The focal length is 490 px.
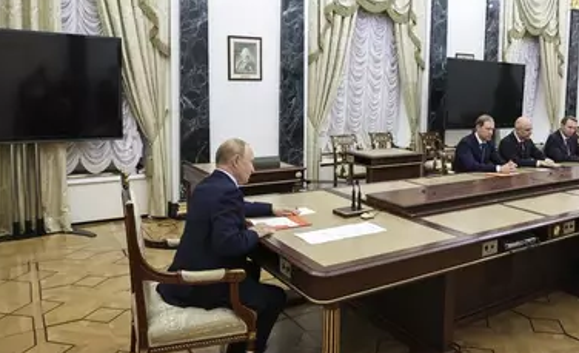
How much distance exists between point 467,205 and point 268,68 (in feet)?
11.6

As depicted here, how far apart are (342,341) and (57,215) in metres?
3.53

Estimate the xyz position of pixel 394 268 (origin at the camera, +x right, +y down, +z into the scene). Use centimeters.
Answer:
(49, 42, 227)

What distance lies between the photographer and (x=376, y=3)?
6594mm

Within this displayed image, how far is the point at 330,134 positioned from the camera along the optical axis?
6863mm

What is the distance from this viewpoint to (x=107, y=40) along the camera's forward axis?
513cm

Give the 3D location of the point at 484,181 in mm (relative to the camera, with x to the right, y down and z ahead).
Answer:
(1562, 40, 3781)

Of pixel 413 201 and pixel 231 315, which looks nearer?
pixel 231 315

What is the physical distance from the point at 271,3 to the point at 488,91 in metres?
3.93

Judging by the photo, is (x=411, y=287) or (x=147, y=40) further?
(x=147, y=40)

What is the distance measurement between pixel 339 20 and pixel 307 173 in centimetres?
209

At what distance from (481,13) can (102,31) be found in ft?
18.8

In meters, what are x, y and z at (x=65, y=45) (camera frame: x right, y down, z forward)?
(-2.13, -1.28, 4.96)

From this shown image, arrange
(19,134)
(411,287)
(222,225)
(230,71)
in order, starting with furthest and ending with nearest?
(230,71)
(19,134)
(411,287)
(222,225)

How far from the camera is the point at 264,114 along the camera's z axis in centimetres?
611

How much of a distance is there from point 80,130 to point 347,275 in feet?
12.7

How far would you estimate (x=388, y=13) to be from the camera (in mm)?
6815

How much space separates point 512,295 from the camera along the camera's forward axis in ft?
11.3

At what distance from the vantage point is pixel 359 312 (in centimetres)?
336

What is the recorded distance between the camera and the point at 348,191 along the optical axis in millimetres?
3654

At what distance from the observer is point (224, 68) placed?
5.79 m

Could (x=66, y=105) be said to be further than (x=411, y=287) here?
Yes

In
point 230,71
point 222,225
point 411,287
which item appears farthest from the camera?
point 230,71
